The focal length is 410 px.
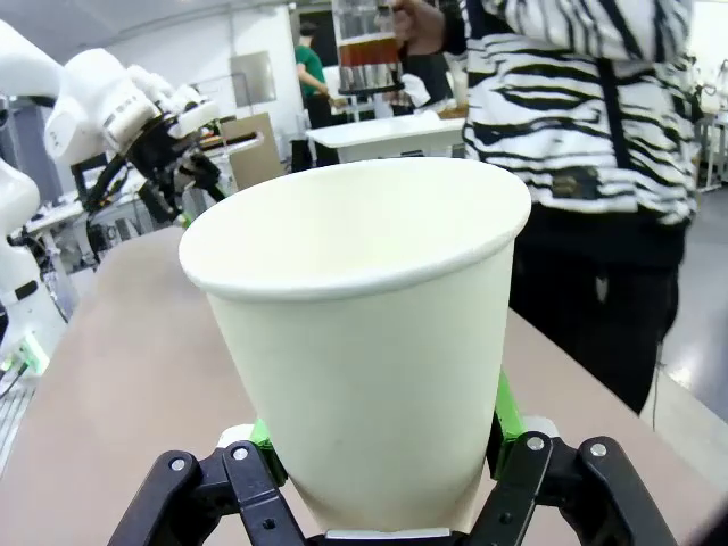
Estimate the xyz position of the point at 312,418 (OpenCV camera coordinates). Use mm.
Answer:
(-10, 26, 77)

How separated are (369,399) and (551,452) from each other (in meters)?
0.053

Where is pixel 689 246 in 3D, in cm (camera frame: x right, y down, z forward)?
(223.4, -24.5, 220.4)

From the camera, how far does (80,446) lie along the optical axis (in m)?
0.327

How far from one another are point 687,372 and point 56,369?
2.013 m

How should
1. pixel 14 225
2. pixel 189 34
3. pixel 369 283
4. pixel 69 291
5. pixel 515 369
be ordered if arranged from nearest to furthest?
1. pixel 369 283
2. pixel 515 369
3. pixel 14 225
4. pixel 69 291
5. pixel 189 34

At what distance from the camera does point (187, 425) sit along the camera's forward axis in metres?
0.348

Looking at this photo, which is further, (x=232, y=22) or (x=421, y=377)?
(x=232, y=22)

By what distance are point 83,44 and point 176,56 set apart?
142.6 cm

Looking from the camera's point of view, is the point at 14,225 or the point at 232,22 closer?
the point at 14,225

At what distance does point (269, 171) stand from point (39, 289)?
0.543m

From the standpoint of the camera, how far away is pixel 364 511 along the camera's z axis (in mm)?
94

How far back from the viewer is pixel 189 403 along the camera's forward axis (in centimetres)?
37.7

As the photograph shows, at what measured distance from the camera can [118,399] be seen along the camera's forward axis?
1.278 feet

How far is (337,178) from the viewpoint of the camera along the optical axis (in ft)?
0.406

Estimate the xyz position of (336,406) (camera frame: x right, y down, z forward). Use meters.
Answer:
(-0.005, 0.023, 0.074)

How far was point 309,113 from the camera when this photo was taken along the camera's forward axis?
14.257 feet

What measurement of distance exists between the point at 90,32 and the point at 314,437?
598.0cm

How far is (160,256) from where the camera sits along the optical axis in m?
0.755

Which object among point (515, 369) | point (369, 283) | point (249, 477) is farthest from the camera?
point (515, 369)

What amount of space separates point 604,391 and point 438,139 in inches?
61.46

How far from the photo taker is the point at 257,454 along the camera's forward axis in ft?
0.314

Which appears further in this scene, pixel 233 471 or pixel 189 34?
pixel 189 34
